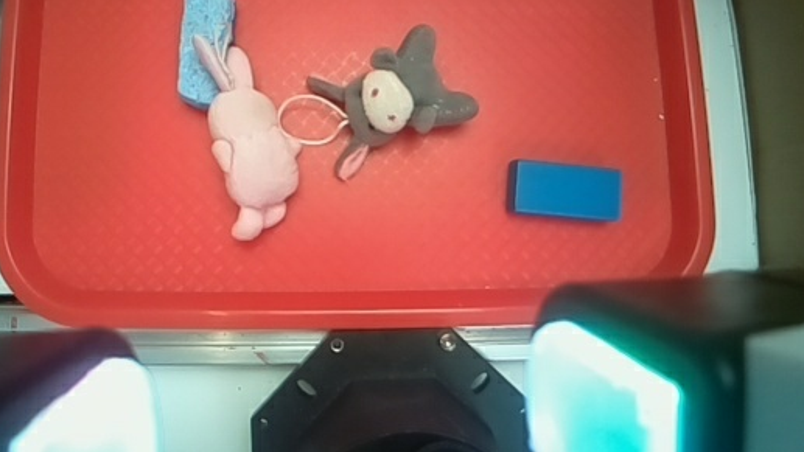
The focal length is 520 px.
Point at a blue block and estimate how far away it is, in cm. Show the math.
Location: (562, 188)
Edge pixels: (507, 186), (623, 197)
Size in pixels = √((623 - 507)² + (197 - 186)²) = 117 px
True size ≈ 6.9 cm
Depth = focal length × true size / size in pixels = 520 × 6.9 / 117 = 30.7 cm
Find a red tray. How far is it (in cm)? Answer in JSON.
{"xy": [344, 283], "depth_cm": 29.6}
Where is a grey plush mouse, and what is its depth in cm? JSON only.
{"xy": [395, 100], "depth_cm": 26.9}
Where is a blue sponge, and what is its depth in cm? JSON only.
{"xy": [196, 78], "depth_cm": 29.3}
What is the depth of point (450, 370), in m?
0.275
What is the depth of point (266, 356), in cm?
29.4
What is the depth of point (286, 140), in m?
0.285
